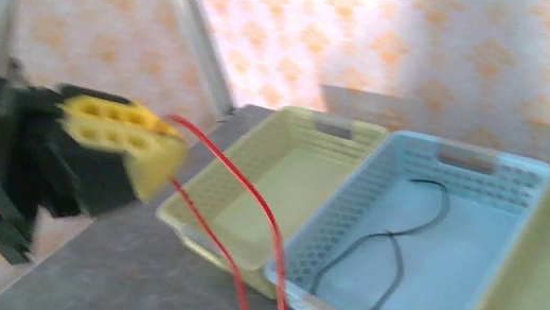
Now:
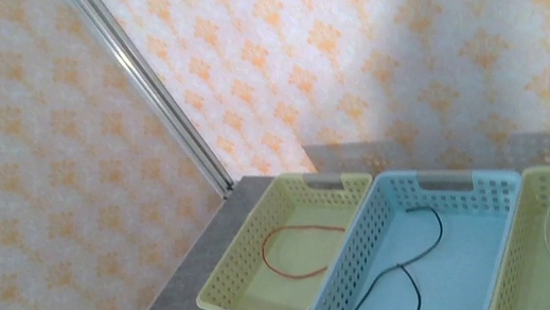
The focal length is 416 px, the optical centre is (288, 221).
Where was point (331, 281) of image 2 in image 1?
[308, 228]
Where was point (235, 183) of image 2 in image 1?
[237, 109]
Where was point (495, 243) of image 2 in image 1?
[498, 238]
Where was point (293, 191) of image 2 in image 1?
[296, 128]
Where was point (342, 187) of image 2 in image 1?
[350, 136]
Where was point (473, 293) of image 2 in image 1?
[460, 282]
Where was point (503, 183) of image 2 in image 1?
[531, 173]
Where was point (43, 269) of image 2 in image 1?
hidden
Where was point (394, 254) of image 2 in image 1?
[387, 220]
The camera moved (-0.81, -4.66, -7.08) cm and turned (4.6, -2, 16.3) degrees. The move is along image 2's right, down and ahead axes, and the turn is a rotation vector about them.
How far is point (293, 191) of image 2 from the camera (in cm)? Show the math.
Match in image 1: (296, 128)
Lens distortion: small
With the camera's turn undone = (296, 128) rotated by (-4.6, 2, -16.3) degrees = (289, 162)
Disparity in y = 162 − 191 = -29 px
Pixels from centre = 162 − 221 = -59 px
Depth = (focal length × move down − pixels from centre × move ahead) / disparity = (416 × (-4.66) − (-59) × (-7.08)) / (-29) = (-1938.56 − 417.72) / (-29) = -2356.28 / (-29) = 81.3 cm
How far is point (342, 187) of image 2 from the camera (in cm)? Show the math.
Match in image 1: (350, 136)
Lens distortion: small
With the camera's turn undone = (350, 136) rotated by (-4.6, 2, -16.3) degrees = (342, 154)
Disparity in y = 154 − 187 = -33 px
Pixels from centre = 154 − 221 = -67 px
Depth = (focal length × move down − pixels from centre × move ahead) / disparity = (416 × (-4.66) − (-67) × (-7.08)) / (-33) = (-1938.56 − 474.36) / (-33) = -2412.92 / (-33) = 73.1 cm
